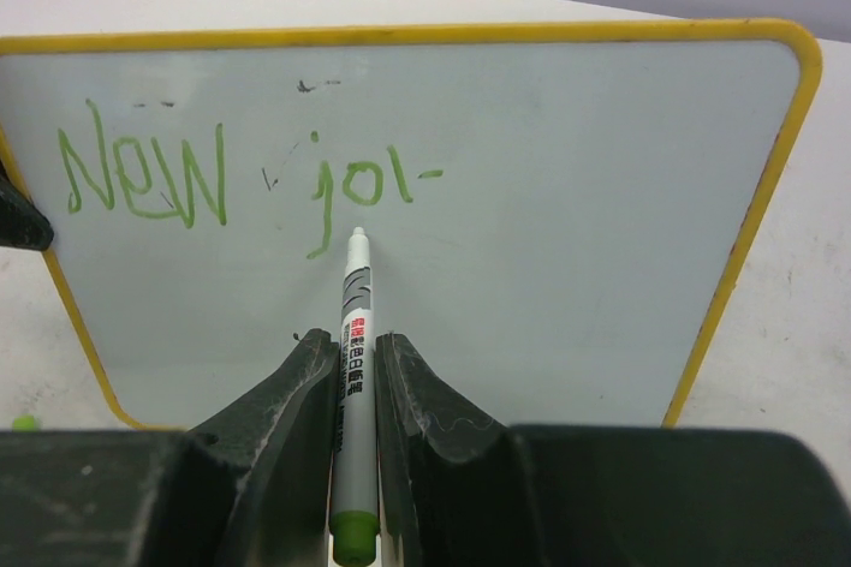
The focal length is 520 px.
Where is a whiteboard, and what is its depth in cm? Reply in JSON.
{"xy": [534, 231], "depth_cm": 21.0}
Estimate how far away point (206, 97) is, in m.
0.20
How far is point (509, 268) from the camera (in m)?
0.22
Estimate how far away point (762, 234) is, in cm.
36.2
